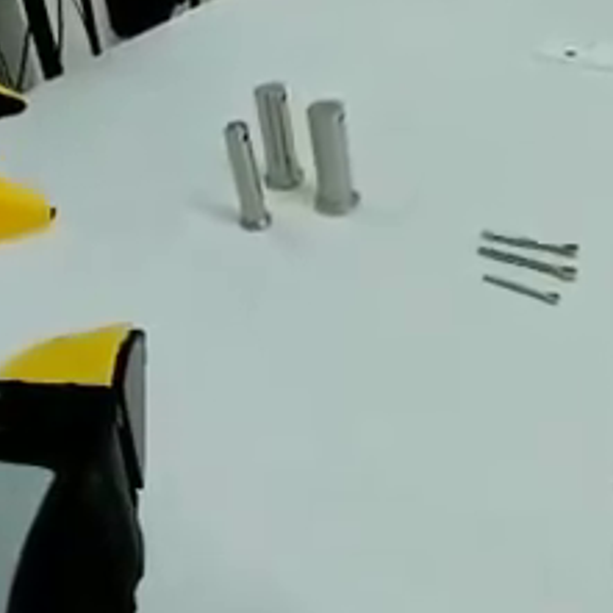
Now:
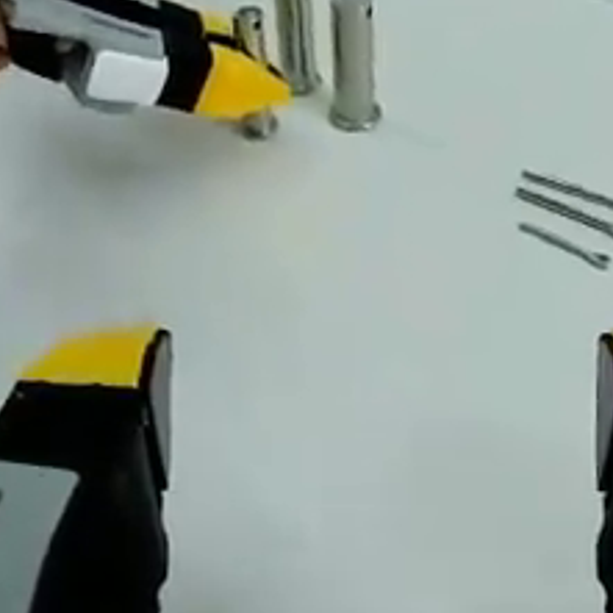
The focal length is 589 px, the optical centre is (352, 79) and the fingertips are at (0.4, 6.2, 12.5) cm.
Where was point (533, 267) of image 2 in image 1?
[497, 314]
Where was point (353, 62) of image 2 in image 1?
[331, 159]
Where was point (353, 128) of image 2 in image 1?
[336, 213]
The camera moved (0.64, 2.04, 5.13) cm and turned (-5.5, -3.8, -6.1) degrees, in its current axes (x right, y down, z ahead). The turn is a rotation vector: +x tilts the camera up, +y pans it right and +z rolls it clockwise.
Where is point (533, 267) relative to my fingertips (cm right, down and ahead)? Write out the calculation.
Same point in image 1: (497, 314)
Lens distortion: large, but it mostly cancels out here
Without the rotation = (497, 314) rotated by (5.5, 3.8, 6.1) degrees = (511, 270)
Parallax in x = 511 - 533 = -22 px
Pixels from centre = 511 - 352 = 159 px
Depth = (focal length * move right - pixels from centre * move ahead) / parallax = (589 * 0.64 - 159 * 5.13) / (-22) = (376.96 - 815.67) / (-22) = -438.71 / (-22) = 19.9 cm
Right of the camera ~ 6.6 cm
Down from the camera ~ 6.9 cm
From the fingertips = (right, down, depth) - fingertips = (6.6, 6.9, 19.9) - (0.4, 6.2, 12.5) = (6.2, 0.7, 7.4) cm
If I closed now, would that point be between the fingertips? no
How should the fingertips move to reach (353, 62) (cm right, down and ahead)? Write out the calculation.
Same point in image 1: (331, 159)
Lens distortion: small
Without the rotation = (331, 159) rotated by (5.5, 3.8, 6.1) degrees = (365, 101)
Parallax in y = 101 - 62 = 39 px
Pixels from centre = 101 - 79 = 22 px
Depth = (focal length * move down - pixels from centre * move ahead) / parallax = (589 * 2.04 - 22 * 5.13) / 39 = (1201.56 - 112.86) / 39 = 1088.7 / 39 = 27.9 cm
Right of the camera = (x - centre x) * depth / focal length = (353 - 352) * 27.9 / 589 = 0.0 cm
Down from the camera = (y - centre y) * depth / focal length = (62 - 79) * 27.9 / 589 = -0.8 cm
From the fingertips = (right, down, depth) - fingertips = (0.0, -0.8, 27.9) - (0.4, 6.2, 12.5) = (-0.4, -7.0, 15.4) cm
If I closed now, would that point be between the fingertips? no
